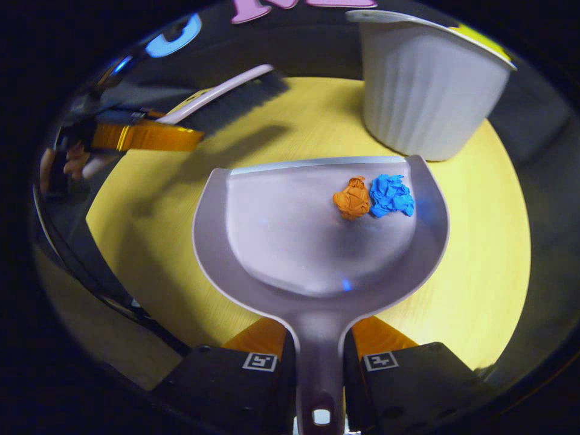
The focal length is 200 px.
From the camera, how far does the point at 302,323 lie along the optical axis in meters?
0.103

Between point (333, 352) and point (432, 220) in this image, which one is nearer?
point (333, 352)

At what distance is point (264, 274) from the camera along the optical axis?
16.1 centimetres

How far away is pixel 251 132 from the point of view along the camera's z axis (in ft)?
1.049

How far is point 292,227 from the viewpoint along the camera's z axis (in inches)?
6.87

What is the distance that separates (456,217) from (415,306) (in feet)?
0.418

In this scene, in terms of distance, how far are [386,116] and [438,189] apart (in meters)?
0.143

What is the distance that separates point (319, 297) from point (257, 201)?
0.380 feet

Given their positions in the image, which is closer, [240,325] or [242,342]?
[242,342]

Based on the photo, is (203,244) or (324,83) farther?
(324,83)

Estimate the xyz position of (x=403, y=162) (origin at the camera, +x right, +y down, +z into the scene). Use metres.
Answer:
(0.109, -0.063, 0.159)

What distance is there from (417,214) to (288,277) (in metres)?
0.131

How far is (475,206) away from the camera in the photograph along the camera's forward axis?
16.1cm

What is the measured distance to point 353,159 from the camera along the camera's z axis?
0.167 metres

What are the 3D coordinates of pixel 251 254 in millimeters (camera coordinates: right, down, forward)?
(-36, 38, 171)

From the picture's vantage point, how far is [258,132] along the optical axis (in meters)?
0.314

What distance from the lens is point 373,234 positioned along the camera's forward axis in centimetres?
15.6

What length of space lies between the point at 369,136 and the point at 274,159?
0.499ft

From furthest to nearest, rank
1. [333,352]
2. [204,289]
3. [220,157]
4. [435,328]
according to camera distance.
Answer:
[220,157], [204,289], [435,328], [333,352]

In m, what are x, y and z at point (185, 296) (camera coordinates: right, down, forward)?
(-0.137, 0.111, 0.201)

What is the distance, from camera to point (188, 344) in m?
0.168

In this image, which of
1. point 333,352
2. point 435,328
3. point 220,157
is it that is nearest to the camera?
point 333,352

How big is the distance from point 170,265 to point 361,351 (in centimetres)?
25.8
